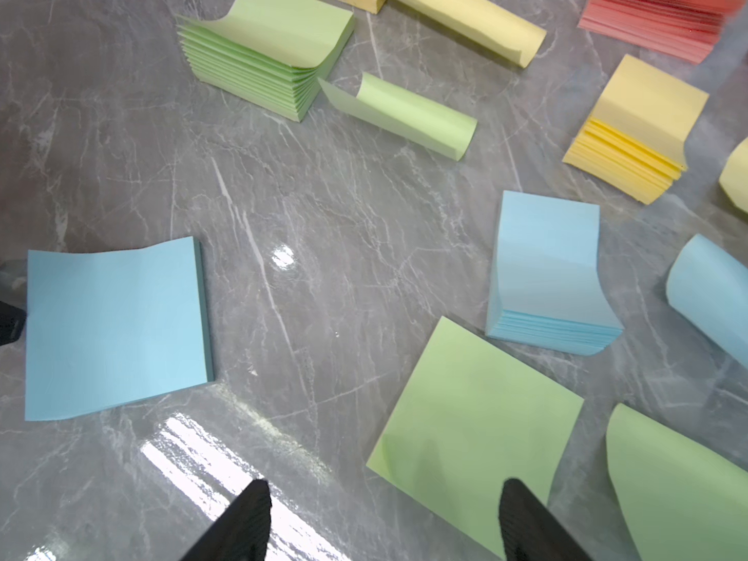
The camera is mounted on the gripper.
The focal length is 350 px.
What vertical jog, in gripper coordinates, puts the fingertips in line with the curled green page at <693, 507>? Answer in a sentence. The TCP, moving up or down in gripper coordinates to center on the curled green page at <693, 507>, needs to go 6.3 cm down.
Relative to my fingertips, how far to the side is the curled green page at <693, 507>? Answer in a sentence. The horizontal offset in the image from the tool tip to the curled green page at <693, 507> is 14.1 cm to the right.
